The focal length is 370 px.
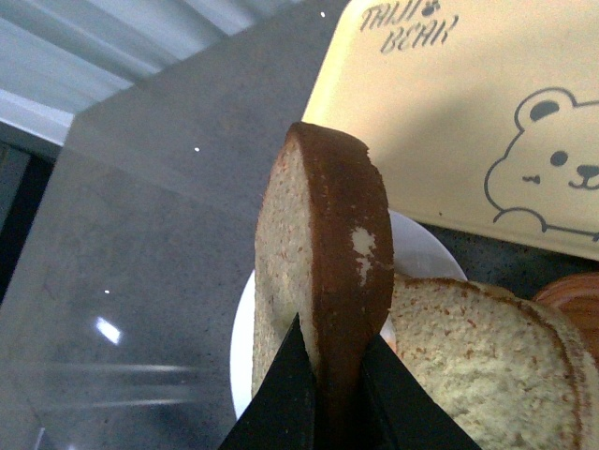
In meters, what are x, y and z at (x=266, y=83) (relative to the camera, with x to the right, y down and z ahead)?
(-0.041, -0.176, 0.450)

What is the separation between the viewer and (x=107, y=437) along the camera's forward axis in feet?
1.53

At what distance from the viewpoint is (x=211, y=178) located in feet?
1.54

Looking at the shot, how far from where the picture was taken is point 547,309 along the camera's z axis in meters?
0.15

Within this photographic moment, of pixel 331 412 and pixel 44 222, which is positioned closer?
pixel 331 412

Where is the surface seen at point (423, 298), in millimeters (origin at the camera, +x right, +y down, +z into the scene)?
(64, 36, 192)

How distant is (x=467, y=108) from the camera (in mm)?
261

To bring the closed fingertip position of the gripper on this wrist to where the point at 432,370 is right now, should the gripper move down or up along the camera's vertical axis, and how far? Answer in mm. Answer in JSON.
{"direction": "down", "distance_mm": 46}

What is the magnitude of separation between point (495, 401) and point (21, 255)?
3.798 feet

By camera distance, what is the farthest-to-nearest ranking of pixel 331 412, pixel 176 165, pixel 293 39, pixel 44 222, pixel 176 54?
pixel 44 222 > pixel 176 54 > pixel 176 165 > pixel 293 39 > pixel 331 412

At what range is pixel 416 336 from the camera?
0.19m

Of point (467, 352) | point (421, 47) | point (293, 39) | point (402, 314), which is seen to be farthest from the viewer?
point (293, 39)

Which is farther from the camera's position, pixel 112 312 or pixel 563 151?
pixel 112 312

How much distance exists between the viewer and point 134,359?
0.47m

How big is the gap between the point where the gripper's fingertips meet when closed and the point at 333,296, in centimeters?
3.0

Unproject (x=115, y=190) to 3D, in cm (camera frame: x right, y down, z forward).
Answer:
(-33.6, -7.0, 67.6)

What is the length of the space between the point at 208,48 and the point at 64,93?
499 mm

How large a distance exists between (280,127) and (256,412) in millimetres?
371

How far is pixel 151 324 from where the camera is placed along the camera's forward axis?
0.47 metres

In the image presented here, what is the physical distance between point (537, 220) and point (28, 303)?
96.2cm

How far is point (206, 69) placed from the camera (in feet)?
1.88

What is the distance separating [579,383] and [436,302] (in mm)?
65

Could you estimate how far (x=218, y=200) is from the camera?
448mm

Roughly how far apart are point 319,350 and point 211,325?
0.34m

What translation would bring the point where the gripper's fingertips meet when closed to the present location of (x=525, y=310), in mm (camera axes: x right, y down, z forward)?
(85, 11, 52)

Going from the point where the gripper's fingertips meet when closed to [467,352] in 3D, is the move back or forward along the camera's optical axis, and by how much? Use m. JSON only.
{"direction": "forward", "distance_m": 0.067}

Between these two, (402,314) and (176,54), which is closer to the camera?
(402,314)
